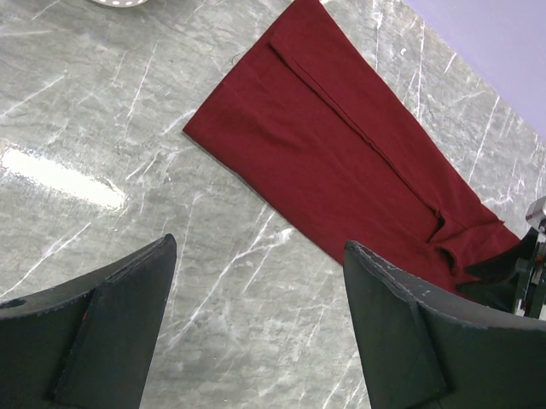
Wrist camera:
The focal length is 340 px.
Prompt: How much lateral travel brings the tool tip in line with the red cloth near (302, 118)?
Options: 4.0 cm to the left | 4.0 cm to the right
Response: 4.0 cm to the right

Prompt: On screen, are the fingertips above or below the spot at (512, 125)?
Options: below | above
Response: below

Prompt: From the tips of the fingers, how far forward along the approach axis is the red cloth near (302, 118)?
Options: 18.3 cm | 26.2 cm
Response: 26.2 cm

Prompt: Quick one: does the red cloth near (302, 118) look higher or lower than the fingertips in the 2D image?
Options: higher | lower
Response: higher

